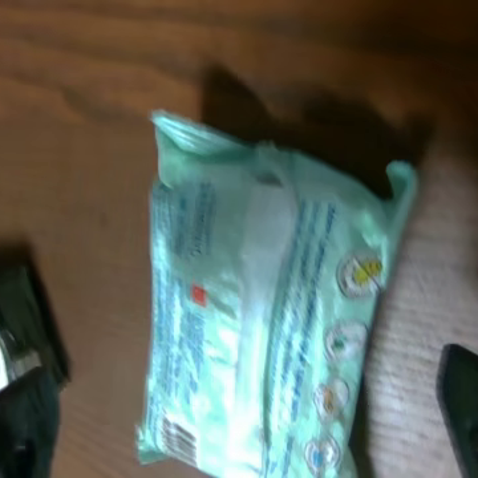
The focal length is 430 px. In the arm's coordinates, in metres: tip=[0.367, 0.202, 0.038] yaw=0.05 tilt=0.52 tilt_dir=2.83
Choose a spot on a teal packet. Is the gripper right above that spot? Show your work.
Teal packet: pixel (278, 234)
Where the gripper would land: (267, 357)
Error right in the image ≈ 0.003 m
Error up in the image ≈ 0.033 m
Image right, in the arm's axes = (cos(yaw), sin(yaw)) = (cos(0.05), sin(0.05)) = (0.999, 0.050)
Image up, in the arm's axes = (-sin(yaw), cos(yaw)) = (-0.050, 0.999)
Move = error right · image right + error up · image up = 0.003 · (0.999, 0.050) + 0.033 · (-0.050, 0.999) = (0.001, 0.033) m
New position = tip + move = (0.367, 0.202) + (0.001, 0.033) = (0.368, 0.235) m
Length of the move = √(0.001² + 0.033²) = 0.033 m
Lined up (within 0.02 m)? 0.033 ≥ 0.02, so no
